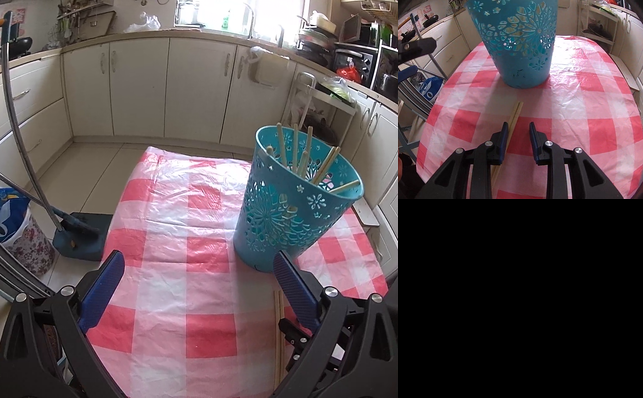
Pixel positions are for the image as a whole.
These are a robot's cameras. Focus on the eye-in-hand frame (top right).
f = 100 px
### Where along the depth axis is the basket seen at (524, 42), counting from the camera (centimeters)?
9.8 centimeters

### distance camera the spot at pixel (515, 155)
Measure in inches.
4.3 inches

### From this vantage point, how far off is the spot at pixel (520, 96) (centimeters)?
16.4 centimeters

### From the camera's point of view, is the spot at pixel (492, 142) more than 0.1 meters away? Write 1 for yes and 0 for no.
0

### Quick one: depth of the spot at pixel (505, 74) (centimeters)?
15.5 centimeters

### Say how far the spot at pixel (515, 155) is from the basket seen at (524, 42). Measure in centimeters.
13.6 centimeters

